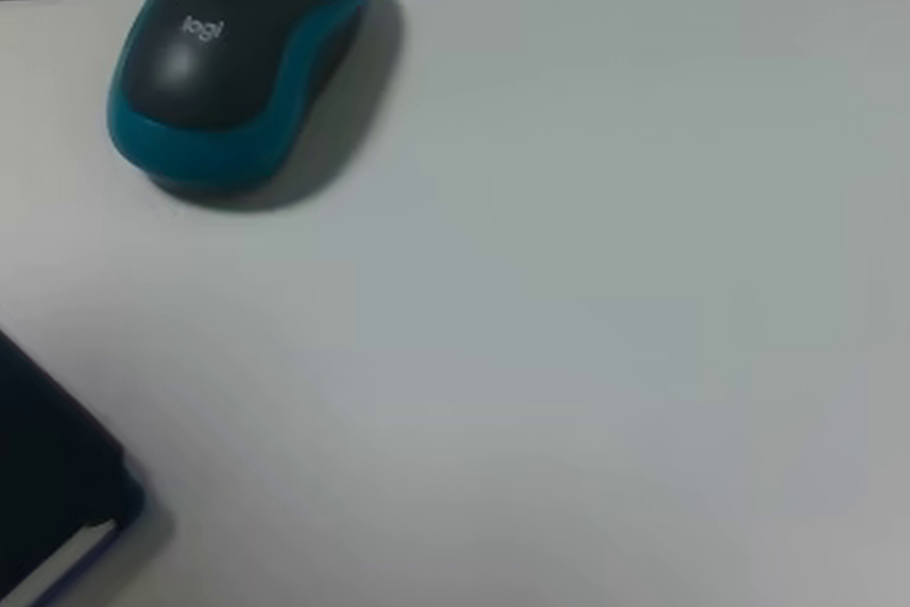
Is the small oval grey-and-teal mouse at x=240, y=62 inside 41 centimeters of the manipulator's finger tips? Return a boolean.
True
